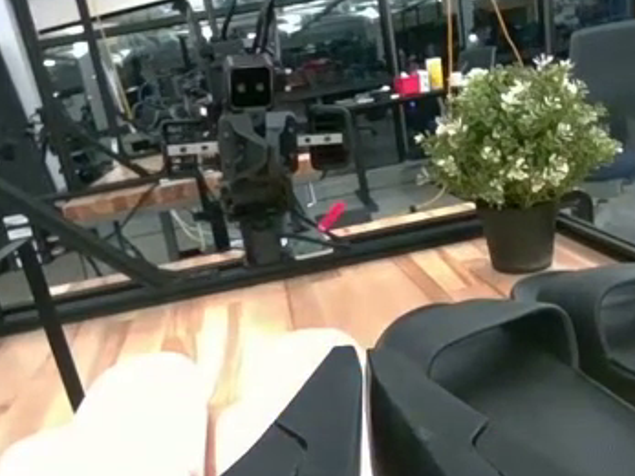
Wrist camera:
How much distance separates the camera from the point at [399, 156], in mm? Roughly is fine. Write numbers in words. four thousand nine hundred twenty-eight millimetres
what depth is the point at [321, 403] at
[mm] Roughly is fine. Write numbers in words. eighty millimetres
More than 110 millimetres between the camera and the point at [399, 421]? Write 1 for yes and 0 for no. 0
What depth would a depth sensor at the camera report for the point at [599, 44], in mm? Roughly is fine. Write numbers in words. three thousand two hundred forty-one millimetres
